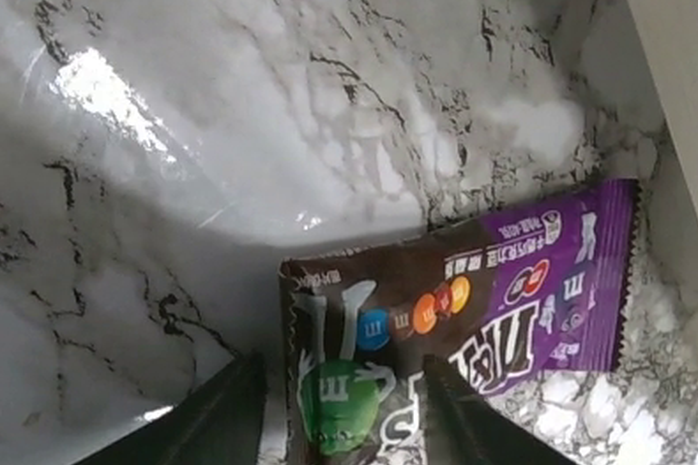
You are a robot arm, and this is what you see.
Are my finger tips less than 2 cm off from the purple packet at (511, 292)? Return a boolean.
False

